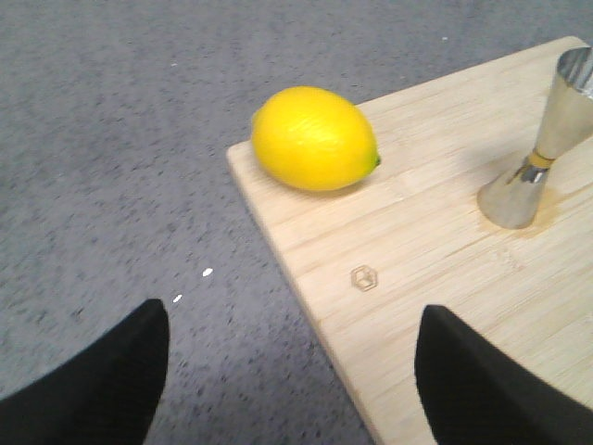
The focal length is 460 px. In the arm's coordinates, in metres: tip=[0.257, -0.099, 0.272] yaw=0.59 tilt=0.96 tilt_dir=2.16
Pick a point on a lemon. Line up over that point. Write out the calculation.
Lemon: at (313, 141)
Spot straight below the gripper: (281, 435)
Gap right in the image ~ 0.013 m
Gap up in the image ~ 0.153 m
Image right, in the arm's axes = (cos(yaw), sin(yaw)) = (cos(0.59), sin(0.59)) = (0.831, 0.556)
Image up, in the arm's axes = (-sin(yaw), cos(yaw)) = (-0.556, 0.831)
Move = gap right * image right + gap up * image up = 0.013 * (0.831, 0.556) + 0.153 * (-0.556, 0.831) = (-0.074, 0.134) m
Target = tip + move = (0.257, -0.099) + (-0.074, 0.134) = (0.183, 0.035) m
Length of the move = sqrt((-0.074)**2 + 0.134**2) = 0.153 m
Already lined up (within 0.02 m)? 0.153 >= 0.02, so no
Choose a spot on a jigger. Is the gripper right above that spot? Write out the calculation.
Jigger: at (510, 199)
Spot straight below the gripper: (281, 435)
Gap right in the image ~ 0.147 m
Gap up in the image ~ 0.141 m
Image right, in the arm's axes = (cos(yaw), sin(yaw)) = (cos(0.59), sin(0.59)) = (0.831, 0.556)
Image up, in the arm's axes = (-sin(yaw), cos(yaw)) = (-0.556, 0.831)
Move = gap right * image right + gap up * image up = 0.147 * (0.831, 0.556) + 0.141 * (-0.556, 0.831) = (0.044, 0.199) m
Target = tip + move = (0.257, -0.099) + (0.044, 0.199) = (0.301, 0.100) m
Length of the move = sqrt(0.044**2 + 0.199**2) = 0.204 m
Lined up (within 0.02 m)? 0.204 >= 0.02, so no
